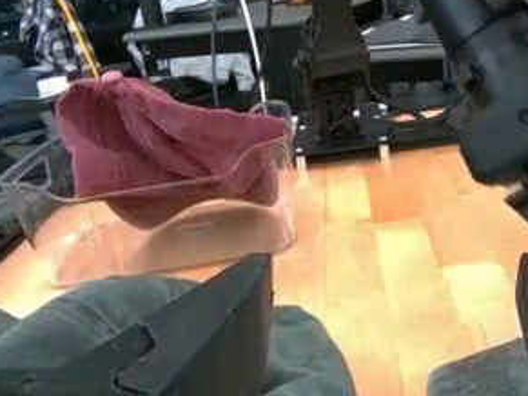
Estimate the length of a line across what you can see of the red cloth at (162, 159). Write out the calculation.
Real size ≈ 19.2 cm
Edges: (62, 131), (277, 191)
Size in pixels = √((277 - 62)² + (191 - 131)²) = 223 px
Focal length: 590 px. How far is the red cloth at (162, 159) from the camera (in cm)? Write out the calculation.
Depth = focal length × real size / size in pixels = 590 × 19.2 / 223 = 50.8 cm
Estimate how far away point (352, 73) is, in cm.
74.7
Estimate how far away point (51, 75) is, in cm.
285.9
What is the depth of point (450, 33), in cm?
32.5
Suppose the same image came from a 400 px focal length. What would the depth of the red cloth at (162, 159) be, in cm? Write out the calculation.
Depth = focal length × real size / size in pixels = 400 × 19.2 / 223 = 34.4 cm
